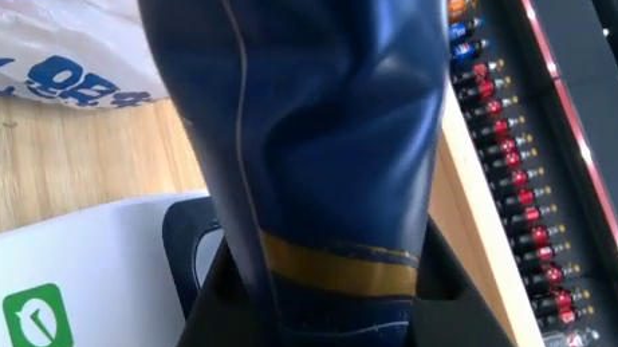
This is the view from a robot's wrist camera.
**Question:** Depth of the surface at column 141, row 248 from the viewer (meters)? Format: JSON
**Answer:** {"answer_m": 0.111}

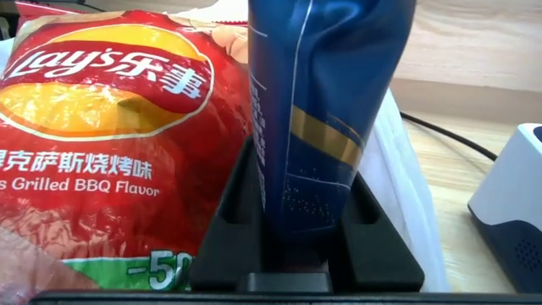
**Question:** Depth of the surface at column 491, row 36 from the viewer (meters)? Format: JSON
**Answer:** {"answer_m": 0.385}

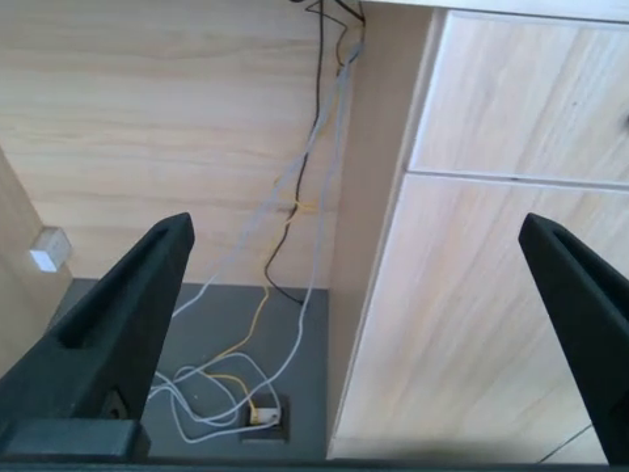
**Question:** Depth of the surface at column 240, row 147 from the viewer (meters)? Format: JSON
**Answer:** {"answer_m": 0.964}

